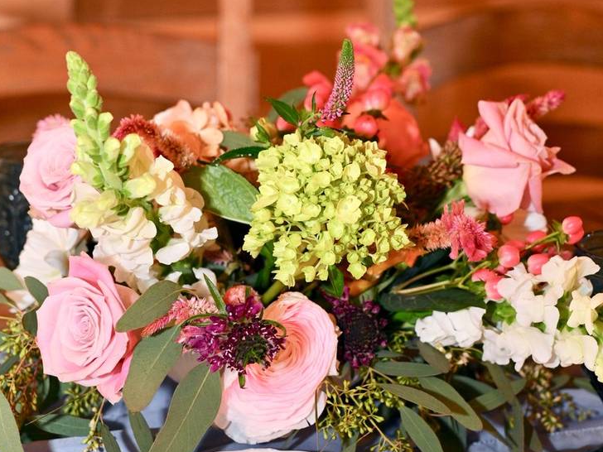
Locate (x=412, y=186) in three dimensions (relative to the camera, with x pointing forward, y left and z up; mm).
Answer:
(775, -95, 33)

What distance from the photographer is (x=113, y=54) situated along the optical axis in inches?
57.1

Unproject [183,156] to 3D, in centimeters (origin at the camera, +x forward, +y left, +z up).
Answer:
(65, 8, 5)

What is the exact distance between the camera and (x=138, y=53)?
1454 mm

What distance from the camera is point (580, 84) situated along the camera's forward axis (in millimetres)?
3507

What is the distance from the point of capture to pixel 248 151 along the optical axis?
2.06 feet

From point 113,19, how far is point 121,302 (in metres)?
2.56

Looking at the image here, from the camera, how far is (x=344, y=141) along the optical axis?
0.58 m

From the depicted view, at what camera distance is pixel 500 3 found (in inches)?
130

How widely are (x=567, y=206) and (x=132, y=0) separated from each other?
197 centimetres

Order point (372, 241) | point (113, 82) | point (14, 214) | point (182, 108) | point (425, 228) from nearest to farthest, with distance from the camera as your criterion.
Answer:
point (372, 241) < point (425, 228) < point (182, 108) < point (14, 214) < point (113, 82)

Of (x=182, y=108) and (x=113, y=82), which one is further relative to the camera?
(x=113, y=82)

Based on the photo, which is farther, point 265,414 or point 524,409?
point 524,409

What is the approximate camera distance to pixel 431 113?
332 cm

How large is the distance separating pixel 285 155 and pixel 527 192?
26 cm

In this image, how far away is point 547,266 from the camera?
0.62 m

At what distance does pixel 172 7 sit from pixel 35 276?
242cm

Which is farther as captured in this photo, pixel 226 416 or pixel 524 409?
pixel 524 409

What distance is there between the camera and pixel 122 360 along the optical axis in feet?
2.02

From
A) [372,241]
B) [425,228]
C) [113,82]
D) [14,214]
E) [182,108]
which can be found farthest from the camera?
[113,82]

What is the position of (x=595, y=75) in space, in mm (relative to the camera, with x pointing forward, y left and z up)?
(3500, -1137, 581)

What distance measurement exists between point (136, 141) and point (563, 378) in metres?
0.44

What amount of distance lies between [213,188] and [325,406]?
178 mm
